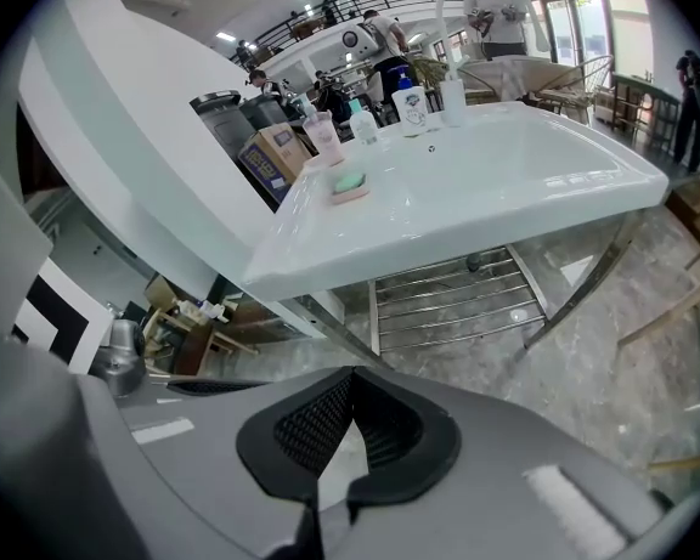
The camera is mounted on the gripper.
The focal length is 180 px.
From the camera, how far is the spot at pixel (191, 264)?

47 in

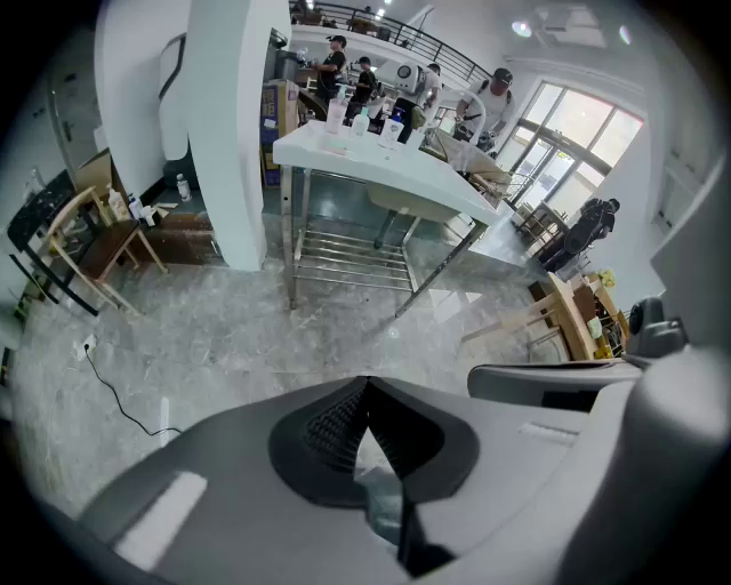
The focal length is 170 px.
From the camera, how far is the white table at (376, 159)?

26 in

